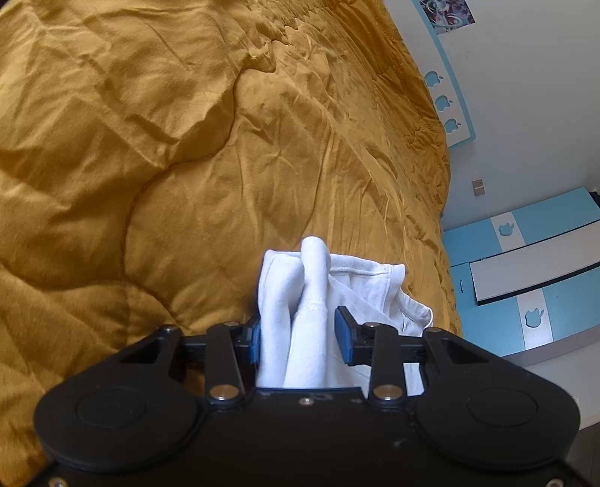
Depth of point (521, 344) from the viewer? Answer: 51.2 inches
Depth of point (402, 73) from the viewer? Answer: 41.1 inches
Depth of point (253, 180) from the viewer? Answer: 5.8 inches
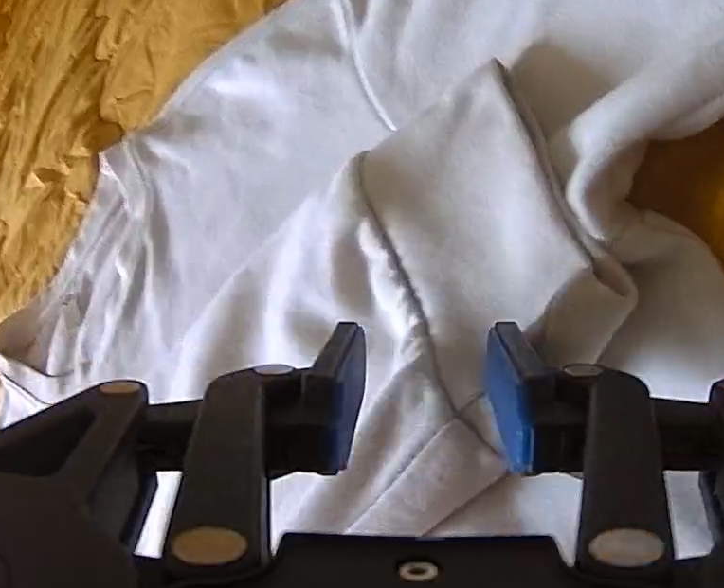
Depth of point (294, 202) from the viewer? Answer: 10.3 inches
Depth of point (667, 13) from the viewer? Answer: 6.0 inches
Depth of point (311, 387) from the viewer? Answer: 4.1 inches
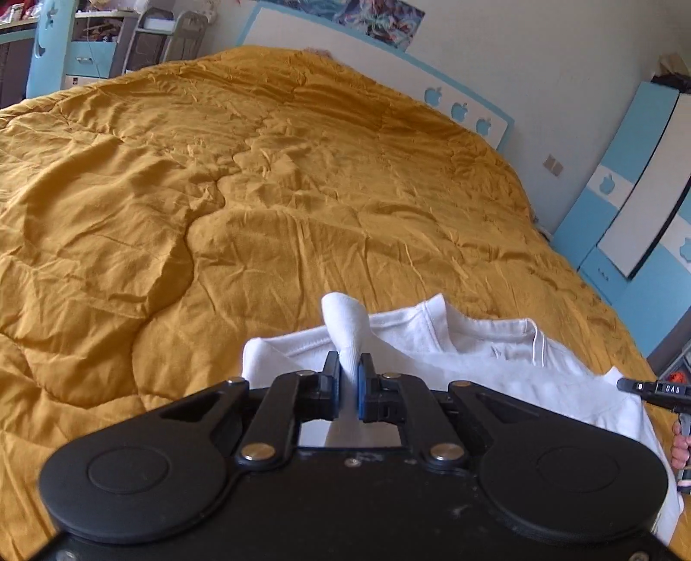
Depth of point (320, 389) from the viewer? Answer: 4.1 inches
Depth of point (352, 4) from the viewer? Answer: 45.5 inches
Depth of point (211, 133) from the viewer? Answer: 18.1 inches
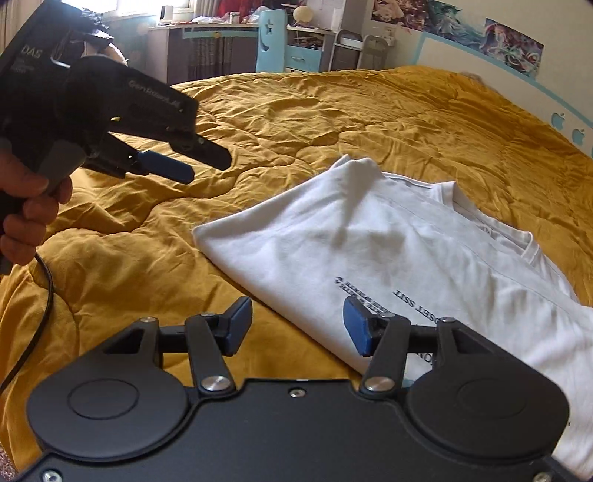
Depth of point (531, 241) from the viewer? Answer: 12.7 inches
Depth of point (202, 66) from the viewer? Answer: 80.3 inches
Depth of point (174, 78) from the viewer? Answer: 67.4 inches
